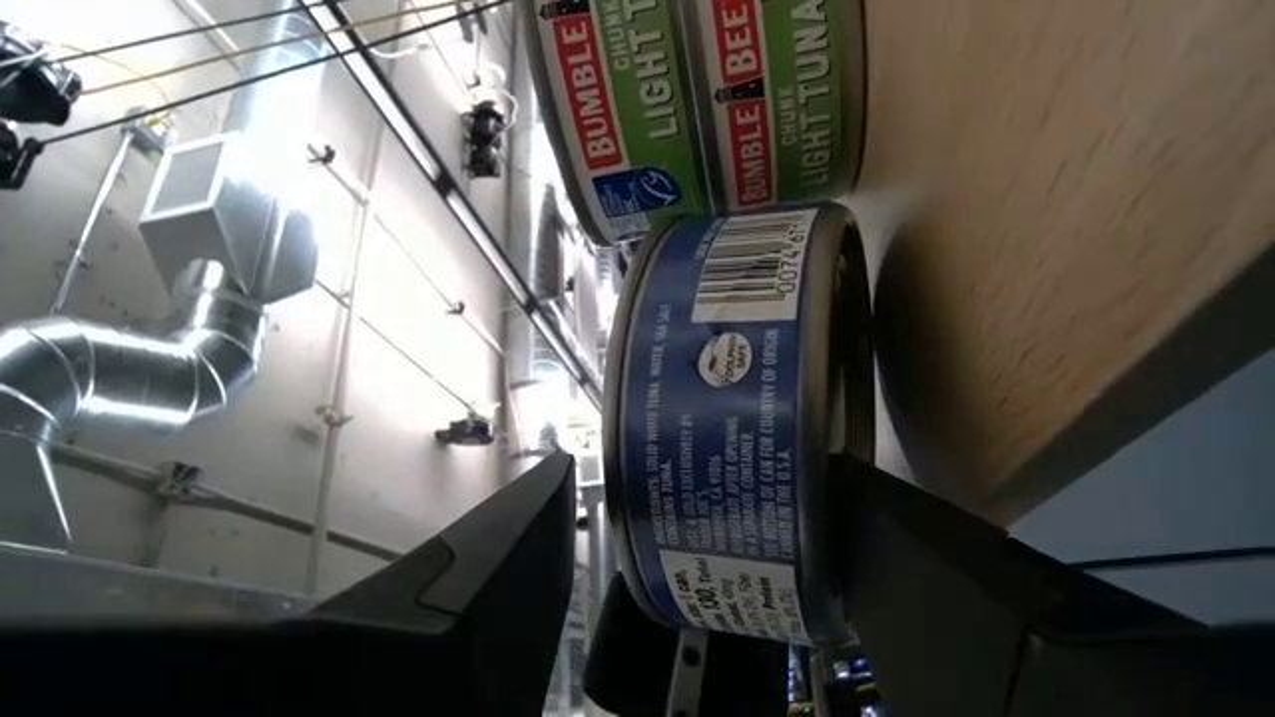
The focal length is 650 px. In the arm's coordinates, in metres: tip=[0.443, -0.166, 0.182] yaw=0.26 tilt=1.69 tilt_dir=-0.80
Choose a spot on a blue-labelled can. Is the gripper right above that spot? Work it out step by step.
Blue-labelled can: pixel (742, 407)
Where the gripper would land: (703, 472)
Error right in the picture ≈ -0.014 m (measured parallel to the ground, though from here the point appears right of the landing spot)
Error up in the picture ≈ -0.002 m
Picture right, in the arm's axes = (cos(yaw), sin(yaw)) = (cos(0.26), sin(0.26)) = (0.966, 0.257)
Picture up, in the arm's axes = (-sin(yaw), cos(yaw)) = (-0.257, 0.966)
Move = error right × picture right + error up × picture up = -0.014 × (0.966, 0.257) + (-0.002) × (-0.257, 0.966) = (-0.013, -0.006) m
Goal = tip + move = (0.443, -0.166) + (-0.013, -0.006) = (0.430, -0.172) m
Length of the move = √((-0.013)² + (-0.006)²) = 0.014 m
Lined up (within 0.02 m)? 0.014 < 0.02, so yes
